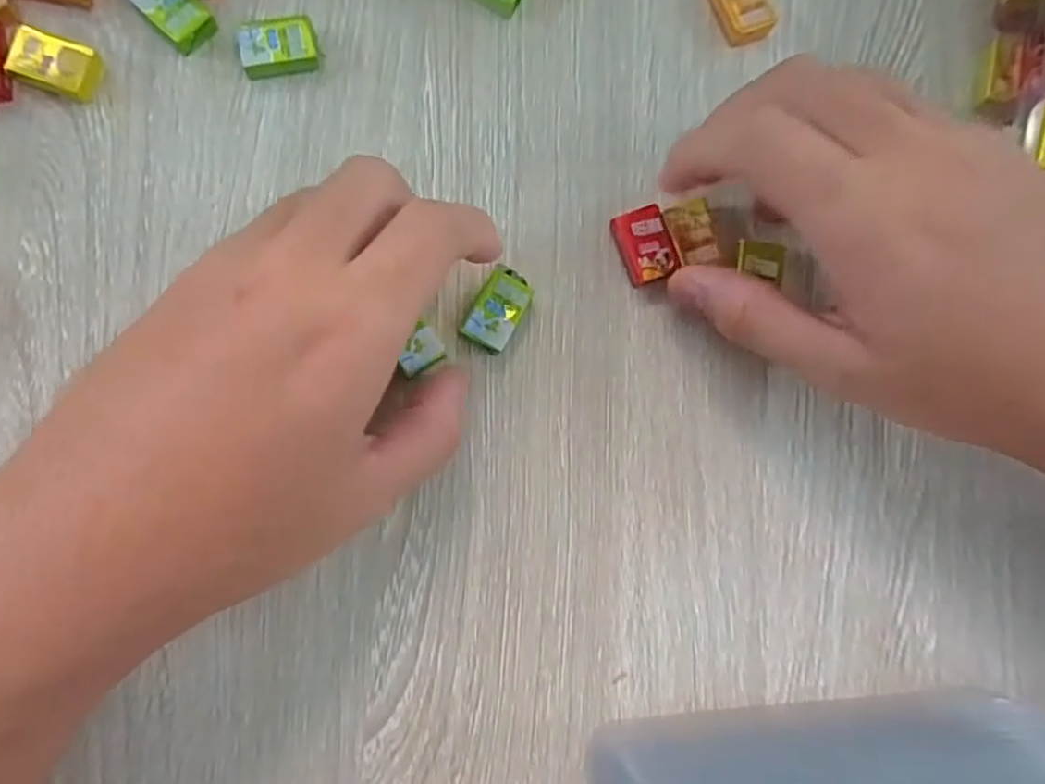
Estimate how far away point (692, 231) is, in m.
0.233
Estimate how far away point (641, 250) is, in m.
0.233
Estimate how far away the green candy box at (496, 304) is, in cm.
23.1
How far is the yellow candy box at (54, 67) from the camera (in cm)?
22.7
